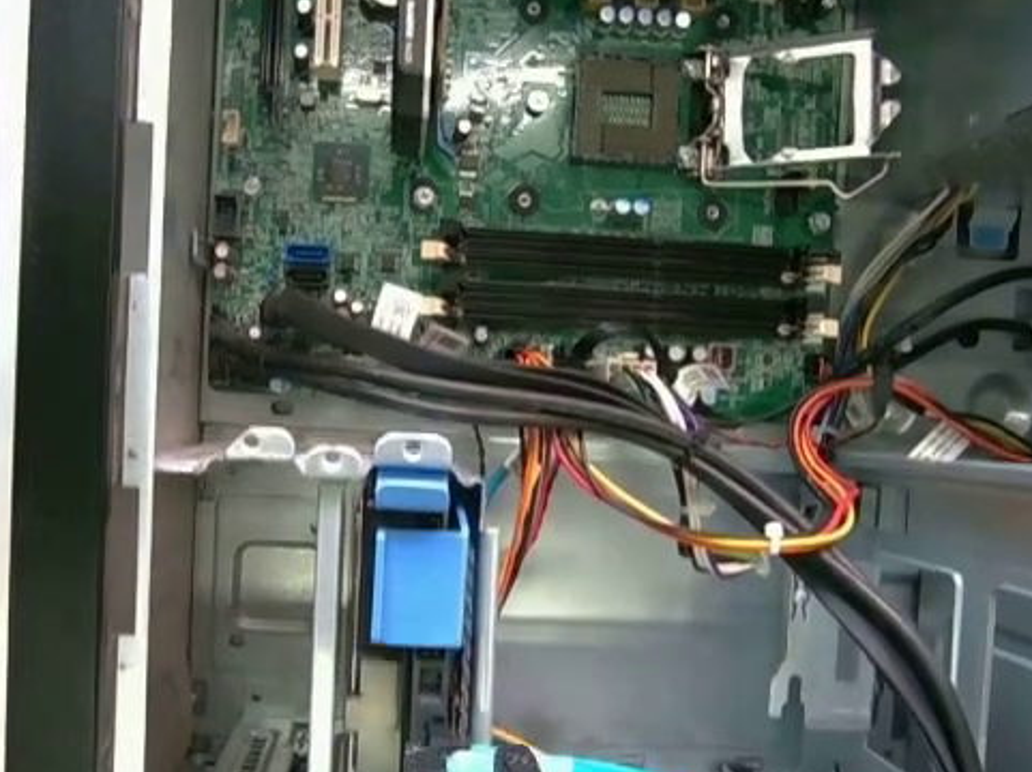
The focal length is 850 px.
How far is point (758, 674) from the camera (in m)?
0.358
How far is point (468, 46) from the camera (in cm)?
32.8
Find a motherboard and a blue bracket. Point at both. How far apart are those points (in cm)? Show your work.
Motherboard: at (466, 110), depth ~ 32.8 cm
Blue bracket: at (423, 543), depth ~ 19.2 cm
Gap across the image ~ 15.3 cm
Depth gap = 32.8 - 19.2 = 13.6 cm
Distance = sqrt(gap across the image**2 + depth gap**2) = sqrt(15.3**2 + 13.6**2) = 20.5 cm
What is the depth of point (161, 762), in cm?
27.9
